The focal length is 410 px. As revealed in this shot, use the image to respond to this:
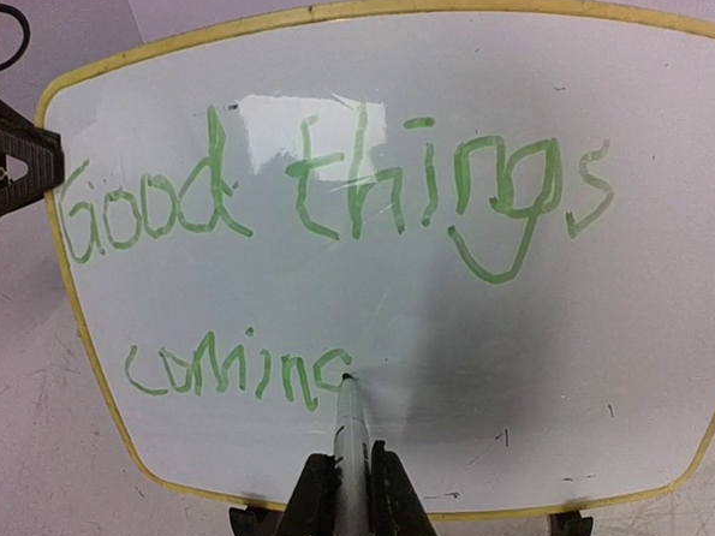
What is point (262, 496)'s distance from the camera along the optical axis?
0.177m

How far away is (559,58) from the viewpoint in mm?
102

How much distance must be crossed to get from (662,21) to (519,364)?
4.98 inches

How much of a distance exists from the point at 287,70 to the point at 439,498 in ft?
0.585

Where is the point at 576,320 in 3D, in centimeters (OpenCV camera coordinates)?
(7.4, 1.8, 12.7)

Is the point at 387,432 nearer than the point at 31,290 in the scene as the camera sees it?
Yes

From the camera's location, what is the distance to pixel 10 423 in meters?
0.245

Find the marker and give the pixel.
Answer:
(351,435)

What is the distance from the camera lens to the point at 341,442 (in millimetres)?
102

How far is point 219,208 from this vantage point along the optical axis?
133 mm

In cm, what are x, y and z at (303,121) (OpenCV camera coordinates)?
(-1.6, -4.4, 12.0)

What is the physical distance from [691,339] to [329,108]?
15.4 centimetres

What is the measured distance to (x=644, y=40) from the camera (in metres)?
0.094

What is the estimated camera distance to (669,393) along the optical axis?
0.128m

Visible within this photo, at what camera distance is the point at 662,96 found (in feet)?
0.323

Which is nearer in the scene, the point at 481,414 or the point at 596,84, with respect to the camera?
the point at 596,84

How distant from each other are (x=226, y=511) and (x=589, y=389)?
197mm

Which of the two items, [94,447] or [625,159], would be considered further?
[94,447]
